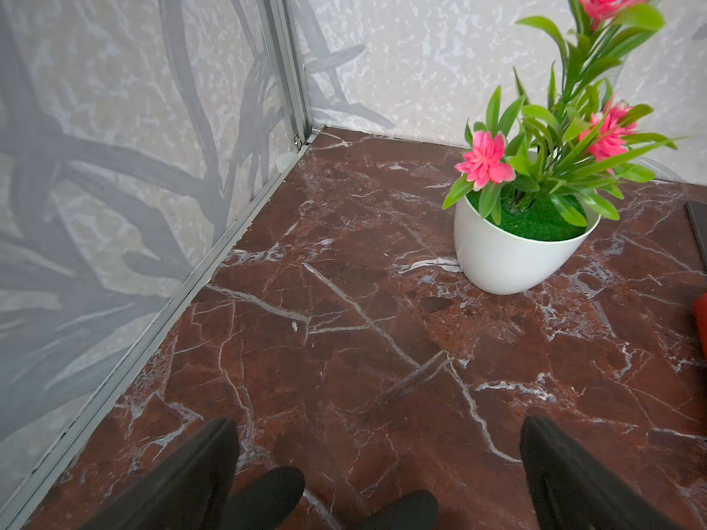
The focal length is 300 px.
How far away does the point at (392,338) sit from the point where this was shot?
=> 9.4 in
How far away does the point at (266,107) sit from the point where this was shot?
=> 16.4 in
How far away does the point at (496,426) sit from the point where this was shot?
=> 7.6 in
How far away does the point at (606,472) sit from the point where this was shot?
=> 2.5 in
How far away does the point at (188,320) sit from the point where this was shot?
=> 10.4 in
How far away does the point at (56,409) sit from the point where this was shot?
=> 10.3 in
